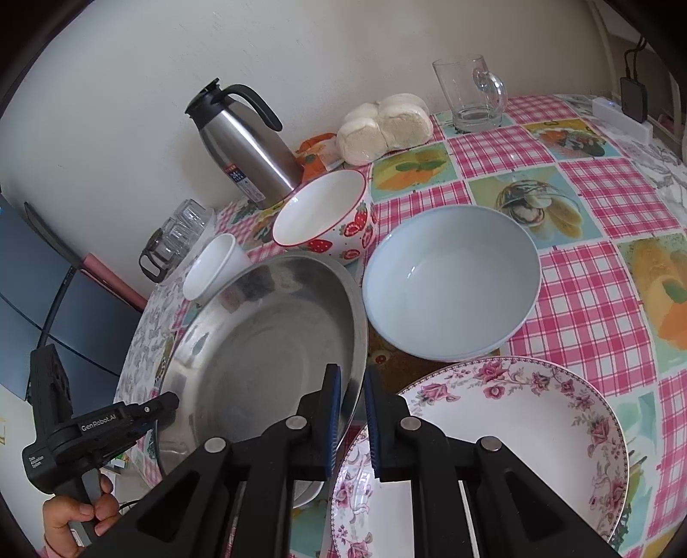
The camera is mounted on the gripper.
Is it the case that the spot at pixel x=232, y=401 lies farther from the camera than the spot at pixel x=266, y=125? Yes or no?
no
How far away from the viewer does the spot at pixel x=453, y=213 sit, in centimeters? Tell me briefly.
17.3cm or so.
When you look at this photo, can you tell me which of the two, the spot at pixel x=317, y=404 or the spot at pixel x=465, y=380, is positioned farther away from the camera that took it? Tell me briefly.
I think the spot at pixel x=465, y=380.
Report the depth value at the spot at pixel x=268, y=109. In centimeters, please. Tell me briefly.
I'd say 33.2cm.
